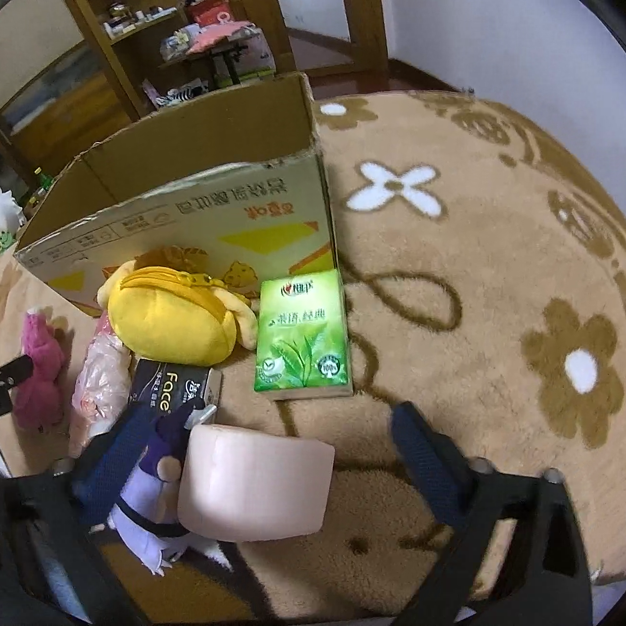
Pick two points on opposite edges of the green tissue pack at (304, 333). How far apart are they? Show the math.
Physical size ~ 5.2 cm
Opposite edges: (257, 336), (347, 331)
Size in pixels = sqrt((347 - 257)**2 + (336 - 331)**2) = 90 px
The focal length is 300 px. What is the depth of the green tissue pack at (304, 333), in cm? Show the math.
Depth = focal length * physical size / size in pixels = 300 * 5.2 / 90 = 17.3 cm
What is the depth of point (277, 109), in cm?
20.5
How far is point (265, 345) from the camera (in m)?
0.17
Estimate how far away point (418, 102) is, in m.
0.30
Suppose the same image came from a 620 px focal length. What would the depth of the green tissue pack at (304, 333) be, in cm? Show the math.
Depth = focal length * physical size / size in pixels = 620 * 5.2 / 90 = 35.8 cm
